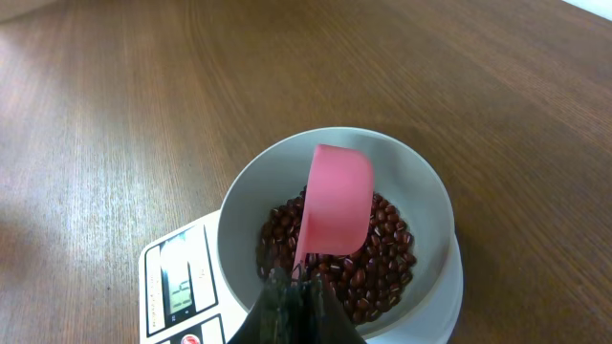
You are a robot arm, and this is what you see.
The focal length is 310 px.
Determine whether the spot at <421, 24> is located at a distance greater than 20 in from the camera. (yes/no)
no
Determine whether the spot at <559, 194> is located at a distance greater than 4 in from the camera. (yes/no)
yes
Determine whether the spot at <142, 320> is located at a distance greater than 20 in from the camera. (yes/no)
no
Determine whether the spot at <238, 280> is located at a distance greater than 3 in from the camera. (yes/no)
yes
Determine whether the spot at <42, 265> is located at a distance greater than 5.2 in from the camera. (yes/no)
yes
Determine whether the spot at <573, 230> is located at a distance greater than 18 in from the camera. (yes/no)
no
